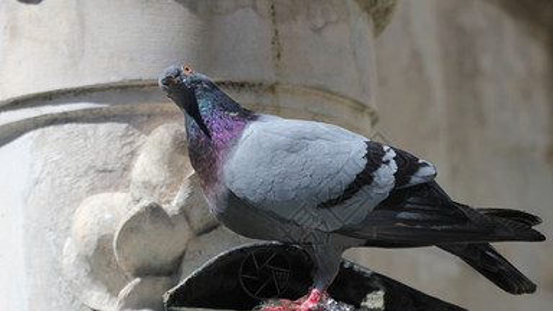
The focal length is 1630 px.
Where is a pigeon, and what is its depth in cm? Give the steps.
Position in the image: (329, 190)
Opposite edges: (159, 84), (533, 285)
Span in pixels = √((533 − 159)² + (285 − 84)²) = 425 px
Actual span ≈ 32.0 cm
Depth = focal length × actual span / span in pixels = 1630 × 32.0 / 425 = 122.7 cm
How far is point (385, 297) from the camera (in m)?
1.34
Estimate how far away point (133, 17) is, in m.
1.41
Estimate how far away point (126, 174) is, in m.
1.43
